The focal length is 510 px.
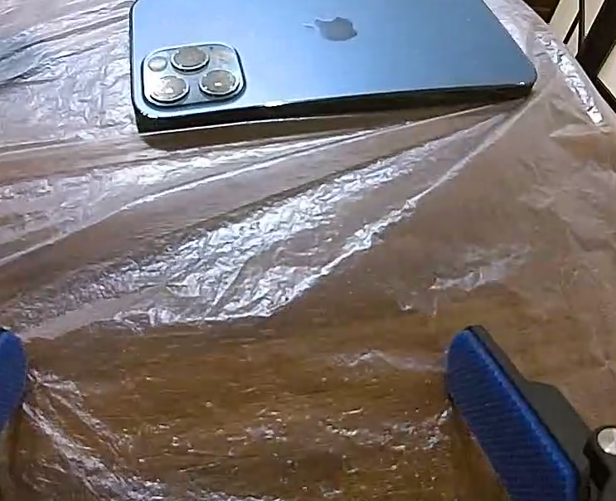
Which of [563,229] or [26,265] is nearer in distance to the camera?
[26,265]

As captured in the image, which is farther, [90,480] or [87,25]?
[87,25]

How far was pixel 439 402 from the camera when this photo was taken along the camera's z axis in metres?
0.11

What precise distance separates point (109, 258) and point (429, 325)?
79 millimetres

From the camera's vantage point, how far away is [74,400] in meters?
0.10

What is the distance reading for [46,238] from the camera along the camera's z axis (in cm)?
11.9

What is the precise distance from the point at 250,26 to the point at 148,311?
10.2cm

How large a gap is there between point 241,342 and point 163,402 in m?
0.02

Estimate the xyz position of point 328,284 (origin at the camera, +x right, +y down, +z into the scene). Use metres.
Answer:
(0.005, 0.008, 0.122)

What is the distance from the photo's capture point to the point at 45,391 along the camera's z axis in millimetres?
101

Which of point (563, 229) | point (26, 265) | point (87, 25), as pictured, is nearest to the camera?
point (26, 265)

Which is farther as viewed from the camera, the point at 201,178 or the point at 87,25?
the point at 87,25

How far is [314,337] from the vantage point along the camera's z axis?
0.12 m

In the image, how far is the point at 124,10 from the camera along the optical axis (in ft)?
0.55

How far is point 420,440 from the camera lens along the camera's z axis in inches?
4.18

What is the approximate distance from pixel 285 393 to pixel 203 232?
0.146 feet

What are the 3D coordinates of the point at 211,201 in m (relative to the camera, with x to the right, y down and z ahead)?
(-0.025, -0.013, 0.130)

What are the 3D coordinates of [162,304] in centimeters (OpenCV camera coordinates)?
(-3.3, 1.3, 11.5)

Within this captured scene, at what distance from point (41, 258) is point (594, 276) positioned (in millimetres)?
150

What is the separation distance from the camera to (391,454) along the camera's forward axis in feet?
0.34

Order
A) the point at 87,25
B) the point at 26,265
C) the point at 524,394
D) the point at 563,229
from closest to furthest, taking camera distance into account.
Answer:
the point at 524,394
the point at 26,265
the point at 563,229
the point at 87,25

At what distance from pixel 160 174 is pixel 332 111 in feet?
0.18

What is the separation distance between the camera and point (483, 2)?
187 millimetres
